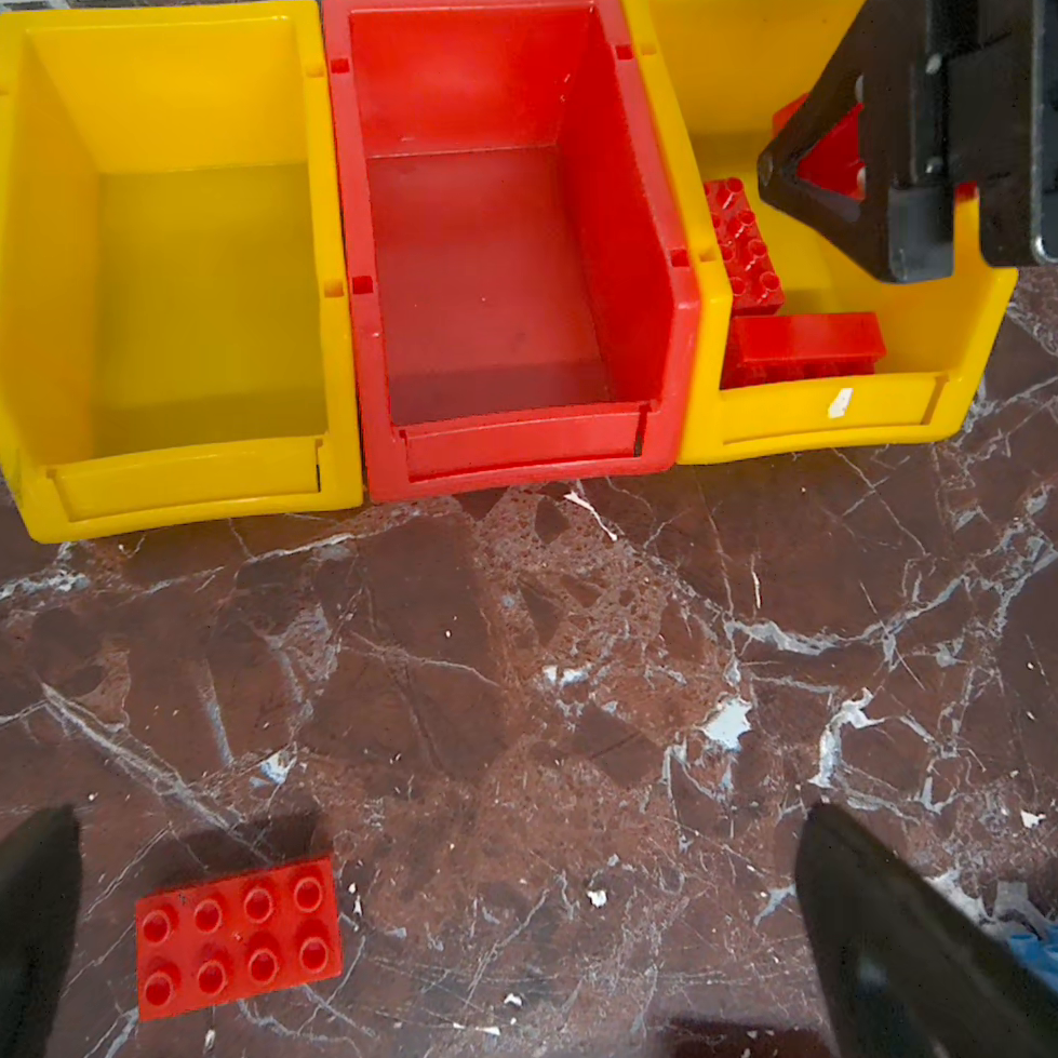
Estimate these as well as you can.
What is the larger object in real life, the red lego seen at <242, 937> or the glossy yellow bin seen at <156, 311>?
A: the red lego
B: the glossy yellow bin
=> B
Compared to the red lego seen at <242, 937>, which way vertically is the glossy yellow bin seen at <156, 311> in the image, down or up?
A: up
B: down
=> A
